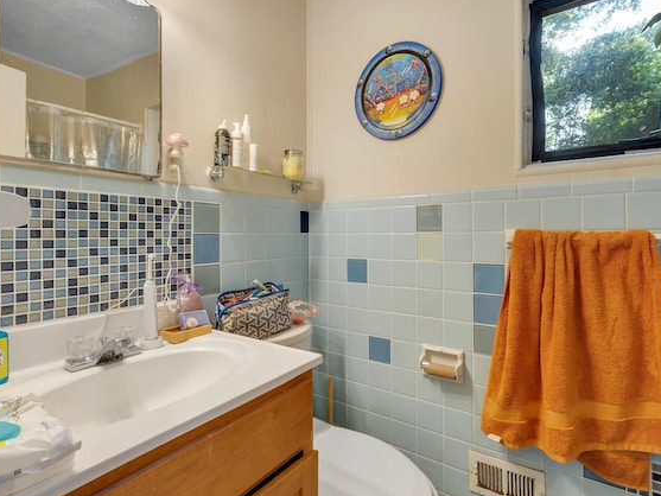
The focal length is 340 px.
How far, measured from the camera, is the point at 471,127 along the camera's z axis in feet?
3.75

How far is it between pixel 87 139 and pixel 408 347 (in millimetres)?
1191

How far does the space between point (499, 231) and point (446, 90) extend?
54 cm

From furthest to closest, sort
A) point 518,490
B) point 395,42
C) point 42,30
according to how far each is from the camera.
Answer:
point 395,42 > point 518,490 > point 42,30

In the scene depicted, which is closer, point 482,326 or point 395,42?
point 482,326

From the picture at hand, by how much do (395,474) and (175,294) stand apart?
2.82ft

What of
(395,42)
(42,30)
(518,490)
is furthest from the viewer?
(395,42)

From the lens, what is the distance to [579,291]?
926 mm

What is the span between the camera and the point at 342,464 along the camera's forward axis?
1063 millimetres

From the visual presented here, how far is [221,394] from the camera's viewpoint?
0.62 meters

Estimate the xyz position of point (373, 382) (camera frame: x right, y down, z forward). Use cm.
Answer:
(18, 55, 138)

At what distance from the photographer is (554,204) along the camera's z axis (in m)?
1.00

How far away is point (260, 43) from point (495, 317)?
4.50 feet

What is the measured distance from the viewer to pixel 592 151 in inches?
40.3

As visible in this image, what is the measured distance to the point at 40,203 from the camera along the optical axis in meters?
0.81

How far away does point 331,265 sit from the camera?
1508 millimetres

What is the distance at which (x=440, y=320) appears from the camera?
47.3 inches

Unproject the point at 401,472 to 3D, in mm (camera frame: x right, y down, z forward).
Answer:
(216, 672, 997)

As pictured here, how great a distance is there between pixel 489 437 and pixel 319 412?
0.76 metres

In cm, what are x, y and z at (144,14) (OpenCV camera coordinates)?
(-53, -67, 99)

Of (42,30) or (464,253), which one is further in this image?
(464,253)

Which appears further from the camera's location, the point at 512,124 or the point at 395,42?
the point at 395,42

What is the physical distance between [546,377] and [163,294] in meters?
1.14
